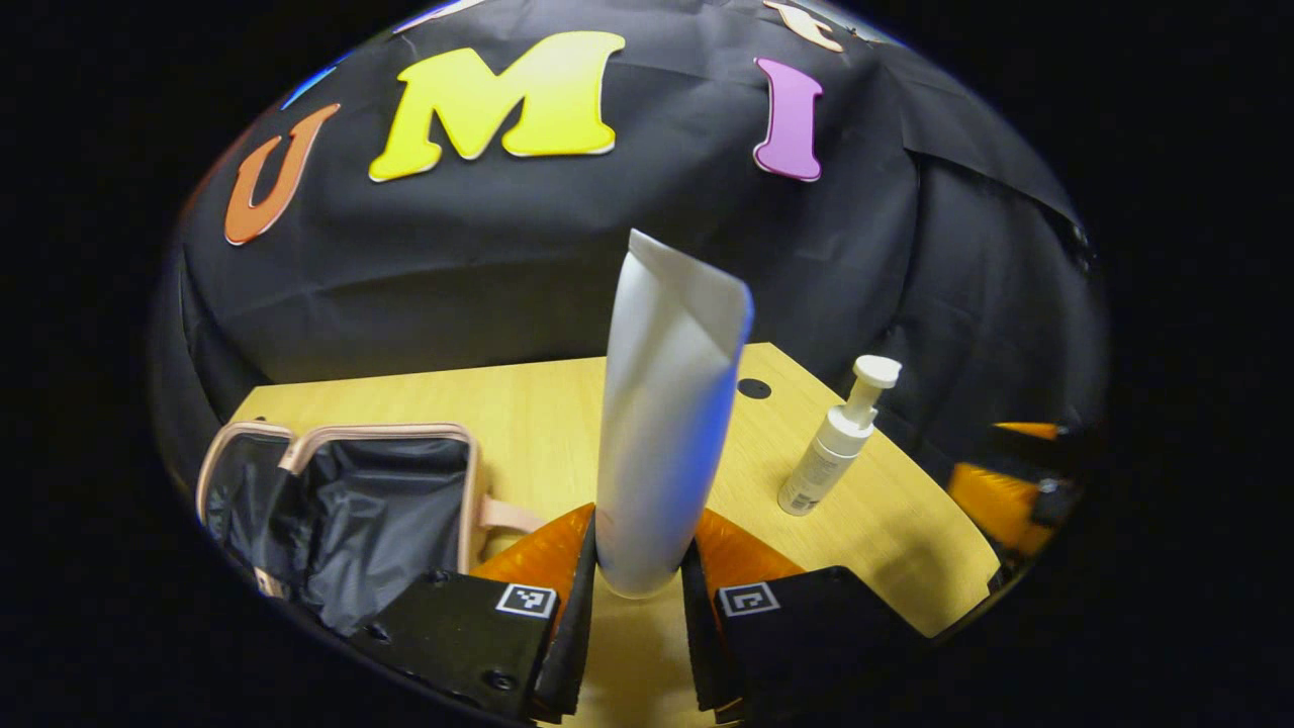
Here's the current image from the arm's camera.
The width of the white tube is 3cm.
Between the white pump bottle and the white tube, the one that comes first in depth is the white tube.
